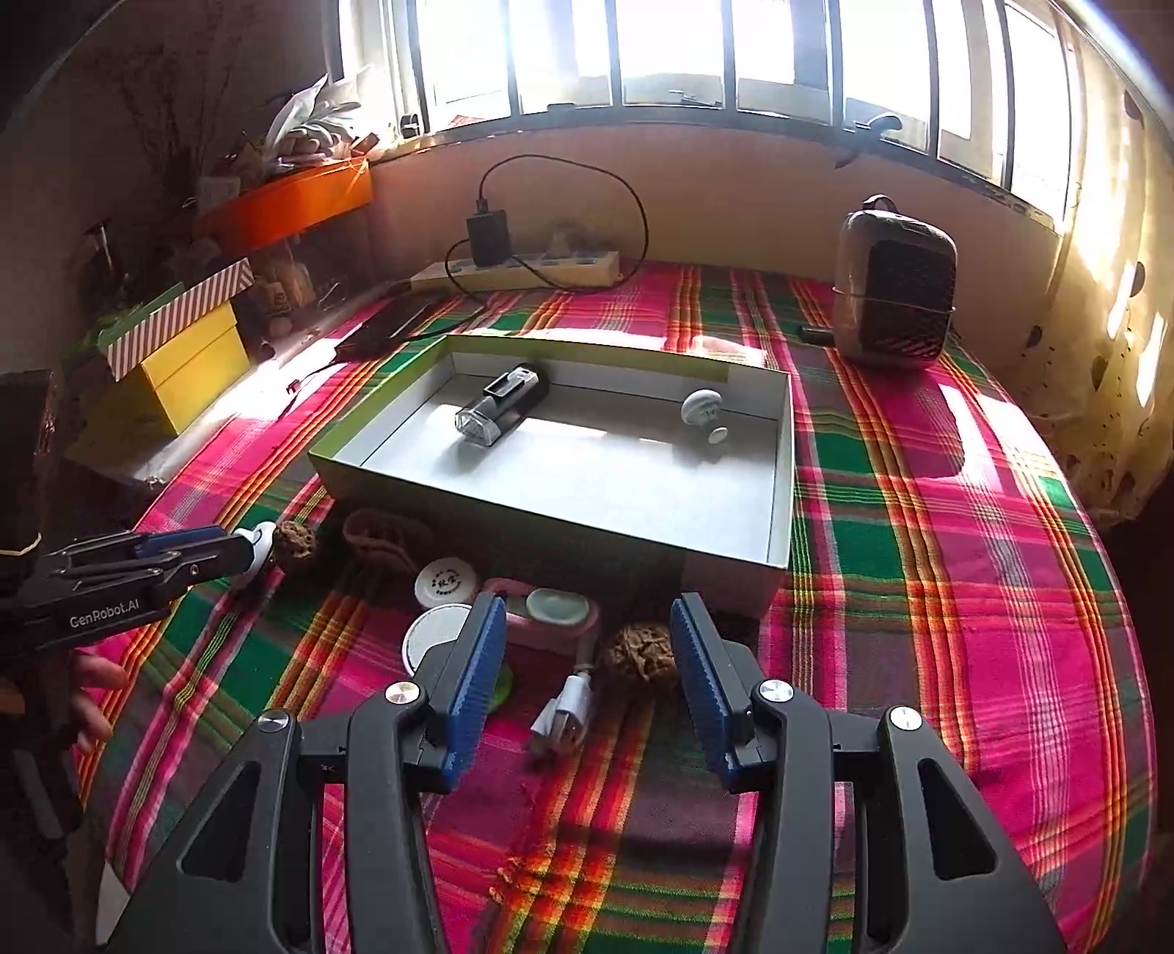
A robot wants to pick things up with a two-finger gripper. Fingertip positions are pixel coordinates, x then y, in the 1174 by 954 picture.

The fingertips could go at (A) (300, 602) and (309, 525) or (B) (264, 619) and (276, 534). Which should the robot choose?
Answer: A

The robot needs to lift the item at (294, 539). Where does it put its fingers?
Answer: [[291, 609], [305, 522]]

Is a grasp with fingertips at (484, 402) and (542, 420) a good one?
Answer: Yes

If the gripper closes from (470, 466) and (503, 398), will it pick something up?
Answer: No

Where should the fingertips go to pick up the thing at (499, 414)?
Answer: [[451, 415], [531, 445]]

